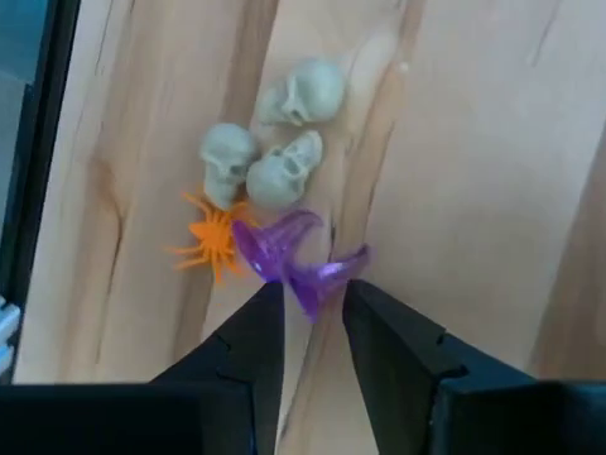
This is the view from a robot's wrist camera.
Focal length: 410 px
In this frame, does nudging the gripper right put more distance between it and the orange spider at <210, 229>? yes
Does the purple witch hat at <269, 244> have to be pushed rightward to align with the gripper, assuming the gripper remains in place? yes
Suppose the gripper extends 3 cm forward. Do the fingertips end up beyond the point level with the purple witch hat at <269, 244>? yes
